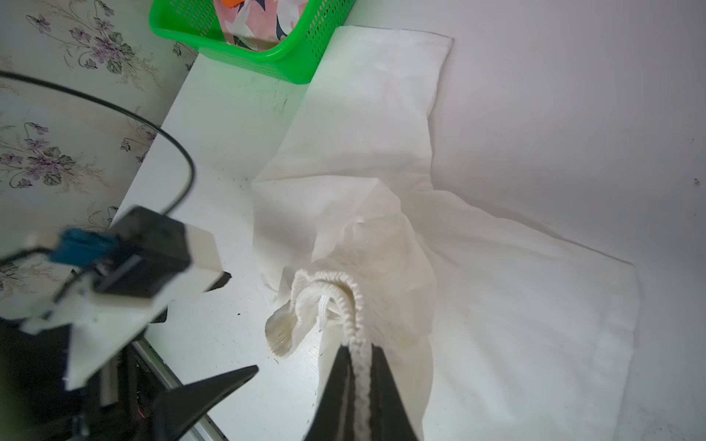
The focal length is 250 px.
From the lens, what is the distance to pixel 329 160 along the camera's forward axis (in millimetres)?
364

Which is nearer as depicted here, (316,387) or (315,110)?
(316,387)

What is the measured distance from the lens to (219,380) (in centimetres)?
18.2

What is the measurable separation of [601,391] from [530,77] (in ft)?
1.033

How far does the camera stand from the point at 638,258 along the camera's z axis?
0.234 metres

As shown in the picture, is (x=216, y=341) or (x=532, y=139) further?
(x=216, y=341)

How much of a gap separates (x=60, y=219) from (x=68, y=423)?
579 millimetres

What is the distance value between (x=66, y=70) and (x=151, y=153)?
0.547ft

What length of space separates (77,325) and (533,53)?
47.5 cm

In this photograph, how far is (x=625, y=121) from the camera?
0.853ft

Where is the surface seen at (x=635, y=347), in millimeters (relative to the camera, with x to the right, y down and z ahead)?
(254, 108, 222)

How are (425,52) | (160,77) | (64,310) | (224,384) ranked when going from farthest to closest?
(160,77), (425,52), (224,384), (64,310)

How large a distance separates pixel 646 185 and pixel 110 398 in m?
0.464

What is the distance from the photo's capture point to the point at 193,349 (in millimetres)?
378

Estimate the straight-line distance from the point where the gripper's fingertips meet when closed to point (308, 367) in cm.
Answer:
25.7

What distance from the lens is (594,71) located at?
0.279m

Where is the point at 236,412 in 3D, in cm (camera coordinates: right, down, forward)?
(-15.7, 24.2, 33.2)

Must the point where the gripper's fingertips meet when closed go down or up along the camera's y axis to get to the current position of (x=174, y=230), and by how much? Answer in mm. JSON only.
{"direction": "up", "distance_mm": 45}

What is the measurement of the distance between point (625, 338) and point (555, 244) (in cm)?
9.2

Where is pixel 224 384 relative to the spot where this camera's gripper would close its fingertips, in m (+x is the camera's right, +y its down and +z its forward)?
(-0.096, 0.062, 0.086)

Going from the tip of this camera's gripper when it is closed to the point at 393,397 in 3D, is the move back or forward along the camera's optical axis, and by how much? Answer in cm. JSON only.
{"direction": "back", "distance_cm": 2.7}

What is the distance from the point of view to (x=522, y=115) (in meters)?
0.293

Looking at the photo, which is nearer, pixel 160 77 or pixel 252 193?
pixel 252 193

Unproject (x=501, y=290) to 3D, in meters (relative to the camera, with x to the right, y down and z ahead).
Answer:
(0.157, 0.070, 0.263)

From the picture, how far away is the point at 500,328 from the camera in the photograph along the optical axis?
256mm

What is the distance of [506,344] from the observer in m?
0.252

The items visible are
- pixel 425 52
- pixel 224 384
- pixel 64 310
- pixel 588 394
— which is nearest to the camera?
pixel 64 310
